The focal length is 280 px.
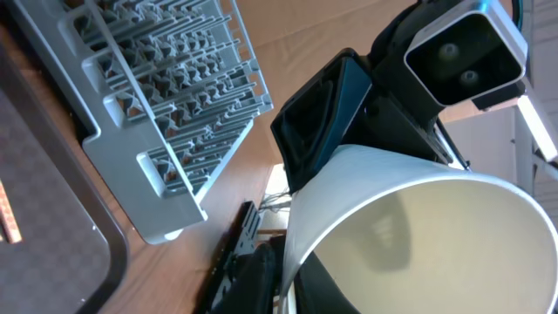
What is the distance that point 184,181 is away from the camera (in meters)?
0.34

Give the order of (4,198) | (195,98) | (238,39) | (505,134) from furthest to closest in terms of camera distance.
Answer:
(505,134)
(238,39)
(195,98)
(4,198)

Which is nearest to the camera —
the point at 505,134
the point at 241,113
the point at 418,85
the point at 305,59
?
the point at 418,85

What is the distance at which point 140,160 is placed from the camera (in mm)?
327

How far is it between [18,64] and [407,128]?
361 mm

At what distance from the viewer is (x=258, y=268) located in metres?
0.07

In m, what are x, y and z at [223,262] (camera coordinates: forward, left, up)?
(0.526, 0.107, -0.195)

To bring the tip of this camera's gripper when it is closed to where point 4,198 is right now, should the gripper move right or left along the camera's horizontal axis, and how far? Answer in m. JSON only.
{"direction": "left", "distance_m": 0.237}

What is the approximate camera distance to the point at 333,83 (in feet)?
0.46

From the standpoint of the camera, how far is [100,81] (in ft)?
0.97

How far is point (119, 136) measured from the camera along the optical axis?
0.31 metres

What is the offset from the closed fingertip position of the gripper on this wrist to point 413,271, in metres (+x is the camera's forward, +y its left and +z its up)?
(0.033, -0.062, -0.018)

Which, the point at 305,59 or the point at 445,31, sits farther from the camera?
the point at 305,59

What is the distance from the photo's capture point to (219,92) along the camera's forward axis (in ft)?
2.04

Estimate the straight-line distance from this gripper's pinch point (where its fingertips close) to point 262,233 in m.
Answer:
0.61

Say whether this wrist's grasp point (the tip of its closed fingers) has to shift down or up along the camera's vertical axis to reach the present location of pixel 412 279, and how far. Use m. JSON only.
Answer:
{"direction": "down", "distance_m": 0.021}

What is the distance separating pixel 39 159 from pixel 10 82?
0.08 meters

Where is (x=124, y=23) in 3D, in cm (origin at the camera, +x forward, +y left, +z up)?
(39.8, 22.3, 19.0)

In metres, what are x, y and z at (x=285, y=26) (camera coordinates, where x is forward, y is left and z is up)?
(0.842, -0.013, 0.390)

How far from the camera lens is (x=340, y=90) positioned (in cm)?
13.6

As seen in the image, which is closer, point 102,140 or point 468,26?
point 468,26

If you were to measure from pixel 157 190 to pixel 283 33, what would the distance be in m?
0.67

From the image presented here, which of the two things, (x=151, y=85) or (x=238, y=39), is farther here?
(x=238, y=39)

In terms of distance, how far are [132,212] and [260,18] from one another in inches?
27.21

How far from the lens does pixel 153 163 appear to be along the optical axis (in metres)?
0.34

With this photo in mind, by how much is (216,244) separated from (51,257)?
0.30m

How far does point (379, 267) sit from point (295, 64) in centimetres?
82.5
